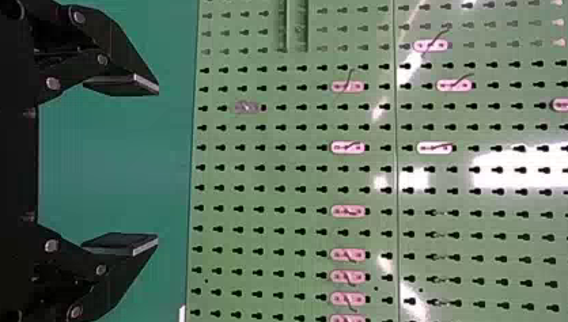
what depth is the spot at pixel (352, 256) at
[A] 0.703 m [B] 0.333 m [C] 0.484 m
A
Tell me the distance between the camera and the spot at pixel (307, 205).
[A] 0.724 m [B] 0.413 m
A
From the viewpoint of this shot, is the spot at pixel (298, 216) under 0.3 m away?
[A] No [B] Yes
A
